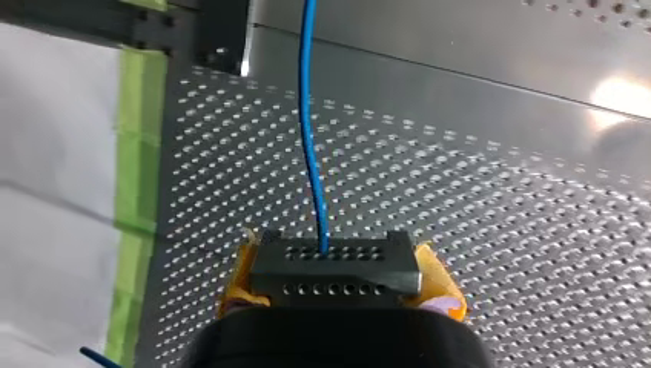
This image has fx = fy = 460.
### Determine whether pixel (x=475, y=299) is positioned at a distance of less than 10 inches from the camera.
No

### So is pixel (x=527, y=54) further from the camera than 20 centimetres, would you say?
Yes

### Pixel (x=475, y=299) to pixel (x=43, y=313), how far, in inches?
22.6 inches

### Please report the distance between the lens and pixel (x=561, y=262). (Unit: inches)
18.0 inches

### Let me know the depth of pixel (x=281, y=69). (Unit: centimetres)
45.3 centimetres

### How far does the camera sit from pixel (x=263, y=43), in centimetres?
44.9 centimetres

